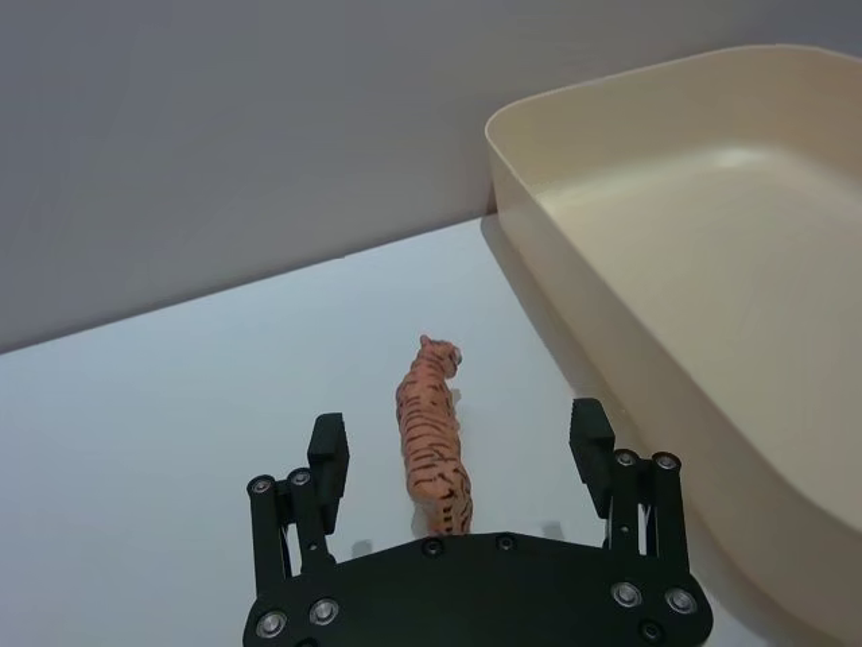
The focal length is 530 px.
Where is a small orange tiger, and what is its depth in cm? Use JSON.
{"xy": [433, 444], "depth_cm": 21.1}
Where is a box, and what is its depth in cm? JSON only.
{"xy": [605, 88], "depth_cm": 37.2}
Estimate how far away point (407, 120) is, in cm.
35.4
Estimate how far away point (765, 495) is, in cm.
16.4
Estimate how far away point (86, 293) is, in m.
0.36
